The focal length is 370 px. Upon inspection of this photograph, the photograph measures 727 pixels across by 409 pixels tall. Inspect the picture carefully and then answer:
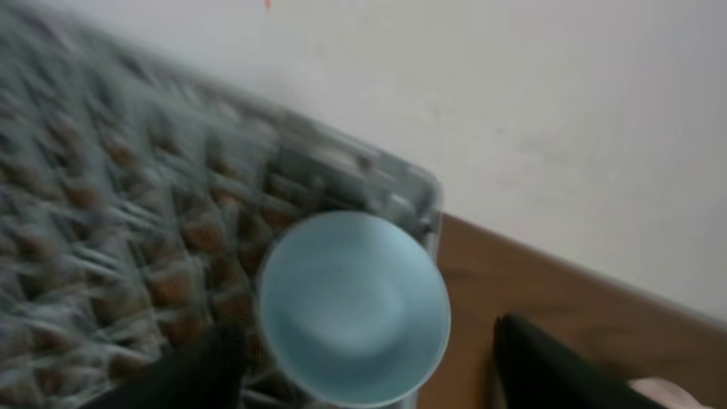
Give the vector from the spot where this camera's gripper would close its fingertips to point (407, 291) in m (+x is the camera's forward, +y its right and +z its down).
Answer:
(0.168, 0.030, 0.028)

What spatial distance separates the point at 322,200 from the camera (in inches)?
15.73

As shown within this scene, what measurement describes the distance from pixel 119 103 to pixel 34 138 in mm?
73

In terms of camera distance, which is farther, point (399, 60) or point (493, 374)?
point (493, 374)

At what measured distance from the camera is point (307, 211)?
1.274 ft

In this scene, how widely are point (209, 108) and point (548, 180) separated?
0.35m

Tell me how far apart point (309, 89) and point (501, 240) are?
30.6 centimetres

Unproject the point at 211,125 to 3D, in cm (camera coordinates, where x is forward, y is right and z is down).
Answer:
(35.7, -15.0, -7.7)

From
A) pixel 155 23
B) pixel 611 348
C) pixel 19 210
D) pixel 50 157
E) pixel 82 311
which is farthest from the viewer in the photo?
pixel 611 348

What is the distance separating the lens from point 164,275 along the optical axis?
30.8 cm

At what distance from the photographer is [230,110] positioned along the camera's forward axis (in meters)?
0.35

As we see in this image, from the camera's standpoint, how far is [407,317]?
0.26m

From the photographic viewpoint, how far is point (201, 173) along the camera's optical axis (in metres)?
0.36

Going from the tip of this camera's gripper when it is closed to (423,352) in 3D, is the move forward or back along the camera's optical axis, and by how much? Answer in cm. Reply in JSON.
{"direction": "forward", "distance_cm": 14.3}

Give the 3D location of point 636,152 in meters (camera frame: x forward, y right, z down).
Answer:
(0.347, 0.257, -0.050)

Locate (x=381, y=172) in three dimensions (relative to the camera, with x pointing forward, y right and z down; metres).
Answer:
(0.365, 0.015, -0.032)

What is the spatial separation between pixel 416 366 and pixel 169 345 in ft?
0.62

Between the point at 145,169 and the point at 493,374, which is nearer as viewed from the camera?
the point at 145,169

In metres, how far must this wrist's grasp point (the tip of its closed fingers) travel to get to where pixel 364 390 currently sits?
0.15

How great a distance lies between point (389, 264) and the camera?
26.7cm

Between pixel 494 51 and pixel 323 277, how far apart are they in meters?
0.23

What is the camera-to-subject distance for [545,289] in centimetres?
46.2

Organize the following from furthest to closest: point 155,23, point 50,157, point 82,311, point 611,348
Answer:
1. point 611,348
2. point 155,23
3. point 50,157
4. point 82,311

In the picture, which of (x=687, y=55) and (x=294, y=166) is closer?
(x=687, y=55)

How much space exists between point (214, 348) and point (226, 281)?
0.26m

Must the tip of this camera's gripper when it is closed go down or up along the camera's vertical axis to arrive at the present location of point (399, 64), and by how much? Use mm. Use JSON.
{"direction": "up", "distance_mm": 160}

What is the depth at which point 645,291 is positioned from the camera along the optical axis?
51.1 cm
